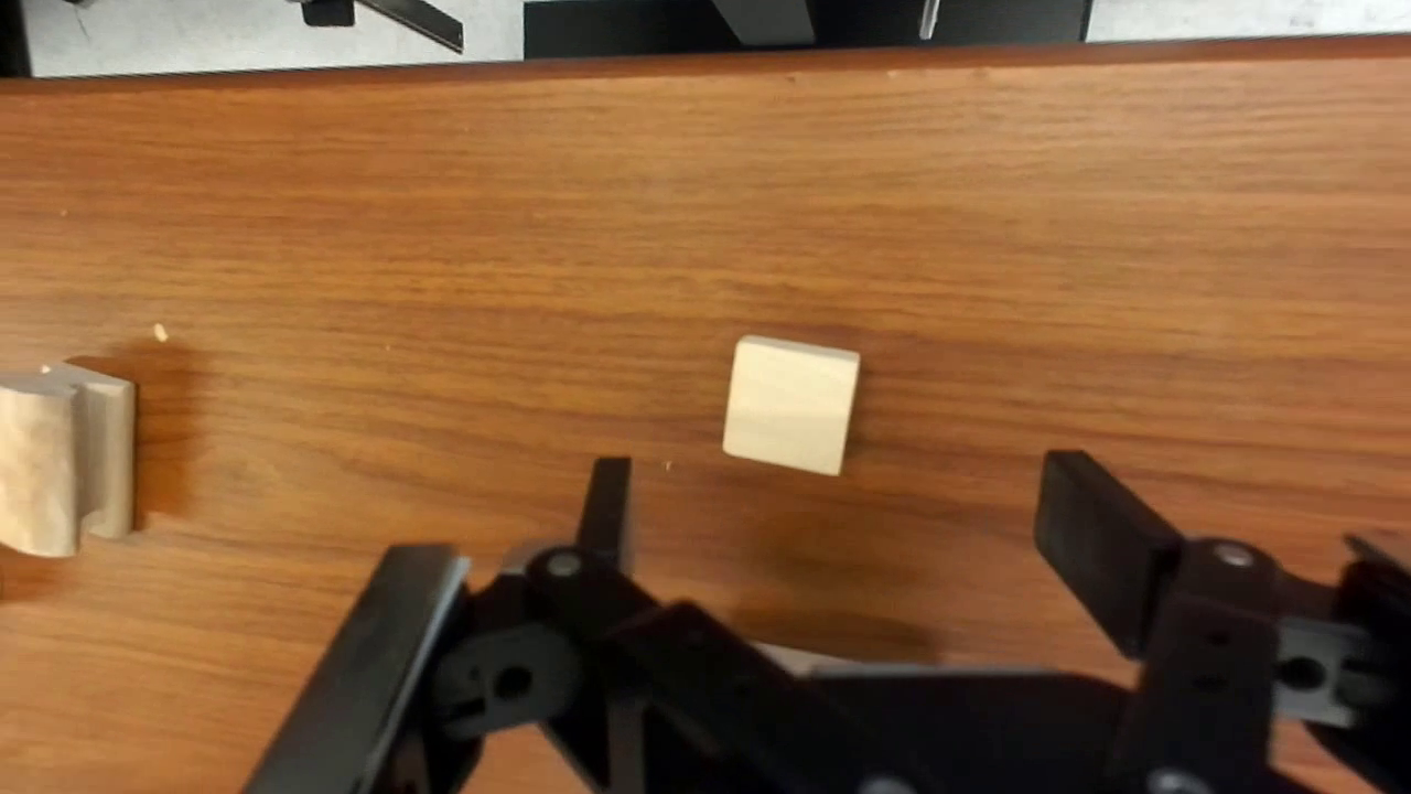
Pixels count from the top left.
Can you estimate how wide the small flat wooden block located at (x=790, y=409) actually is?
Answer:
approx. 33 mm
Depth estimate for the small flat wooden block located at (x=790, y=409), please.
Answer:
approx. 215 mm
